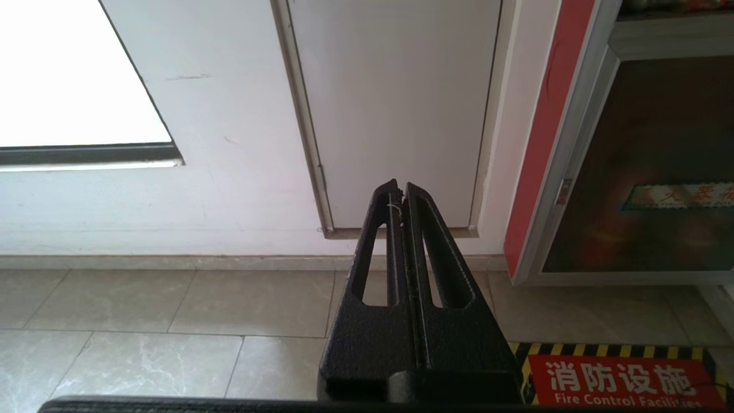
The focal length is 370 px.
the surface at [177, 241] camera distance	1495 millimeters
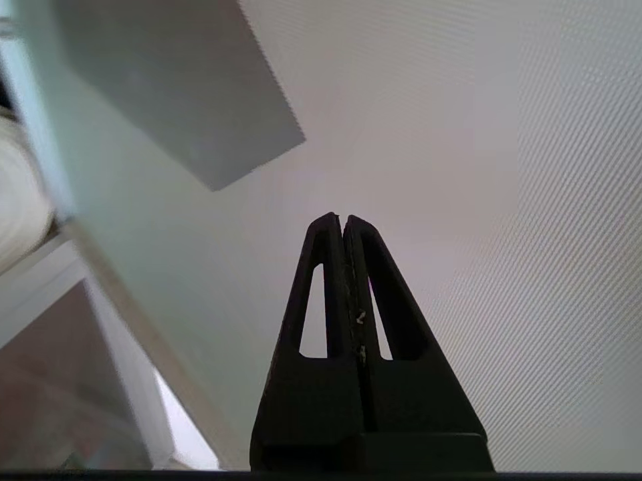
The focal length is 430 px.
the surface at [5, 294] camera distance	499 millimeters
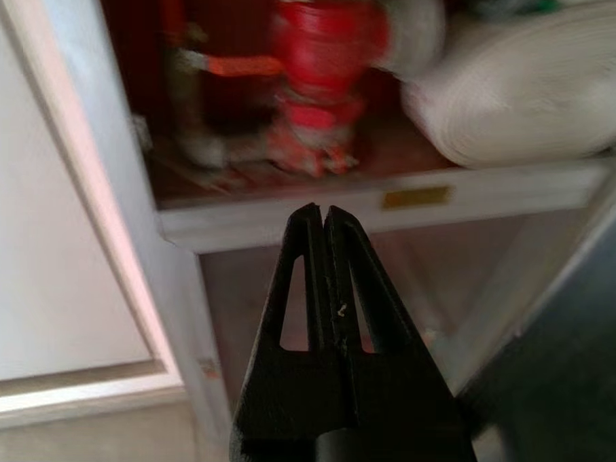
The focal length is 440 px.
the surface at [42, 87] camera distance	578 millimeters
